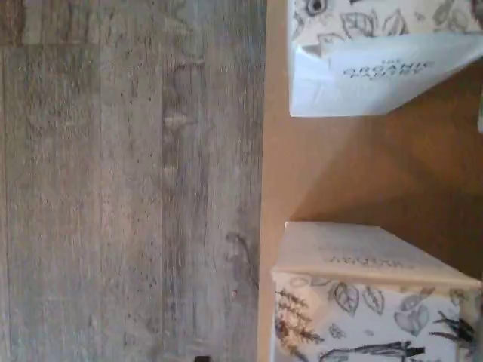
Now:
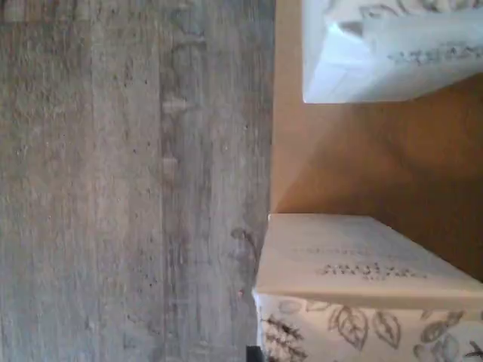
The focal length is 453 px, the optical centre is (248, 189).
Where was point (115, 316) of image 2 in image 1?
[117, 315]
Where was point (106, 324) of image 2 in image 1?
[108, 323]
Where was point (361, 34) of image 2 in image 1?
[320, 55]
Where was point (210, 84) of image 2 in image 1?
[207, 101]
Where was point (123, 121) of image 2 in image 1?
[128, 133]
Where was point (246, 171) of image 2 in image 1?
[240, 180]
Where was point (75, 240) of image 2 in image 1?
[81, 243]
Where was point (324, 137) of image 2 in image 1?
[308, 147]
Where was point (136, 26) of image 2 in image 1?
[141, 49]
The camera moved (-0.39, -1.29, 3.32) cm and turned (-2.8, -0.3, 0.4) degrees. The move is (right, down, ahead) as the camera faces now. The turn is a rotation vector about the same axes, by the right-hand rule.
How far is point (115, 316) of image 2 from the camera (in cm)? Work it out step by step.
In image 1: (117, 315)
Lens distortion: small
Without the rotation = (117, 315) rotated by (2.8, 0.3, -0.4) degrees = (122, 292)
Parallax in y = 292 - 316 = -24 px
Pixels from centre = 292 - 189 = 103 px
Depth = (focal length * move down - pixels from centre * move ahead) / parallax = (453 * (-1.29) - 103 * 3.32) / (-24) = (-584.37 - 341.96) / (-24) = -926.33 / (-24) = 38.6 cm
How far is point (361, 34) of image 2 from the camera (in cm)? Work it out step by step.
In image 1: (320, 55)
Lens distortion: small
Without the rotation = (320, 55) rotated by (2.8, 0.3, -0.4) degrees = (323, 30)
Parallax in x = 323 - 361 = -38 px
Pixels from centre = 323 - 248 = 75 px
Depth = (focal length * move right - pixels from centre * move ahead) / parallax = (453 * (-0.39) - 75 * 3.32) / (-38) = (-176.67 - 249) / (-38) = -425.67 / (-38) = 11.2 cm
